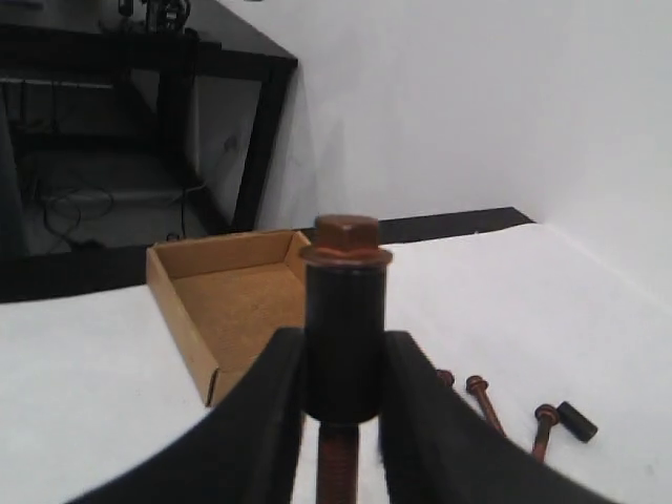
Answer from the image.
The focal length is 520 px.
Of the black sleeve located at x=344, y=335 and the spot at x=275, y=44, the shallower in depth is the black sleeve located at x=344, y=335.
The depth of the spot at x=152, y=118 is 89 inches.
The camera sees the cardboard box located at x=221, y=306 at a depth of 18 inches.
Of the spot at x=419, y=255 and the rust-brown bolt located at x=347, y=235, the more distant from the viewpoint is the spot at x=419, y=255.
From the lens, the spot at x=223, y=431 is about 3 inches away.
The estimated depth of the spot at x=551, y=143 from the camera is 32 inches.
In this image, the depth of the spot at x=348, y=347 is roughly 4 inches.
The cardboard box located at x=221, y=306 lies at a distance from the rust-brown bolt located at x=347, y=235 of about 15 inches.
